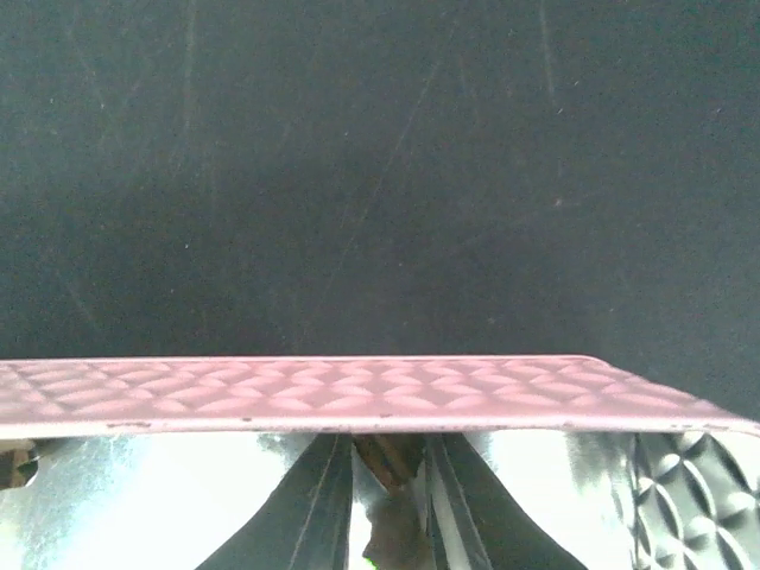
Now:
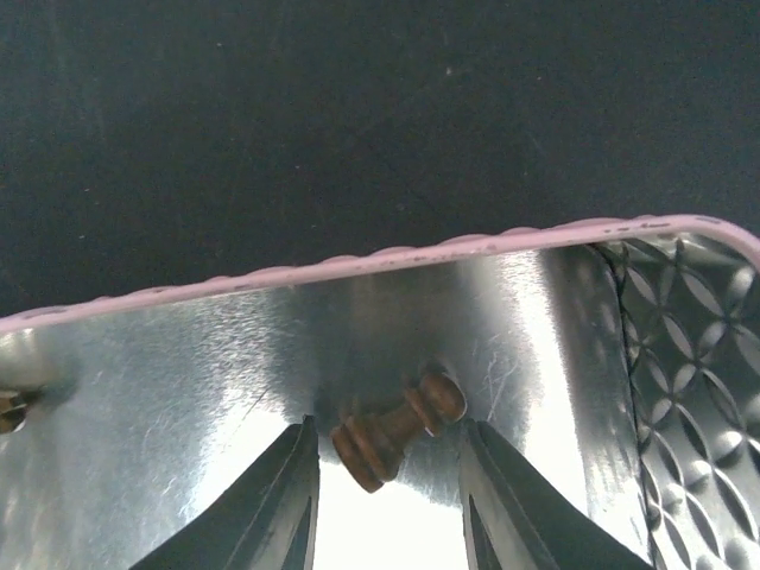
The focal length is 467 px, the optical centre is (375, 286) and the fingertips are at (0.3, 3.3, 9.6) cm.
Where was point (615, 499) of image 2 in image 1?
out of view
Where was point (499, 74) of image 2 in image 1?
[603, 213]
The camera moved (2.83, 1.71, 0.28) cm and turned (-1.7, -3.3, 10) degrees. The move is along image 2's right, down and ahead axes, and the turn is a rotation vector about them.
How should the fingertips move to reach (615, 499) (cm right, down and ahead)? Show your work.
Same point in image 1: out of view, so can't triangulate
Depth ≈ 10.3 cm
Right of the camera = (x - centre x) · depth / focal length = (615 - 375) · 10.3 / 467 = 5.3 cm
Down from the camera = (y - centre y) · depth / focal length = (499 - 286) · 10.3 / 467 = 4.7 cm
Offset = (right, down, depth) - fingertips = (5.3, 4.7, 10.3) - (0.3, 3.3, 9.6) = (5.0, 1.4, 0.7) cm
Between the fingers? no
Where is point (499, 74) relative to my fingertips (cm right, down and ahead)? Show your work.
Same point in image 1: (603, 213)
Lens distortion: small
Corrected for the turn = (603, 213) rotated by (1.7, 3.3, -10) degrees = (621, 154)
Shift in x = 621 - 499 = 122 px
Pixels from centre = 621 - 375 = 246 px
Depth = (focal length · move right - pixels from centre · move ahead) / shift = (467 · 2.83 - 246 · 0.28) / 122 = (1321.61 - 68.88) / 122 = 1252.73 / 122 = 10.3 cm
Right of the camera = (x - centre x) · depth / focal length = (499 - 375) · 10.3 / 467 = 2.7 cm
Down from the camera = (y - centre y) · depth / focal length = (74 - 286) · 10.3 / 467 = -4.7 cm
Offset = (right, down, depth) - fingertips = (2.7, -4.7, 10.3) - (0.3, 3.3, 9.6) = (2.4, -8.0, 0.7) cm
Between the fingers? no
